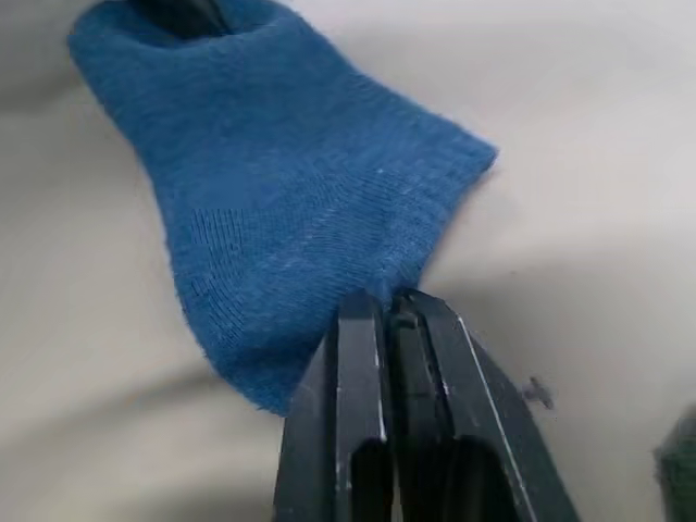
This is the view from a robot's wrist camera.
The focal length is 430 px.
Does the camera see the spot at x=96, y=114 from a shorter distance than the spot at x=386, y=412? nope
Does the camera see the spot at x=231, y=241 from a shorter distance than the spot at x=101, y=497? nope
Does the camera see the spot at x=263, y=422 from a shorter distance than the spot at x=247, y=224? yep
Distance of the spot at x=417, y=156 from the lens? 115 mm
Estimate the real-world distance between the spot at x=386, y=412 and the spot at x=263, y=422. 35 mm
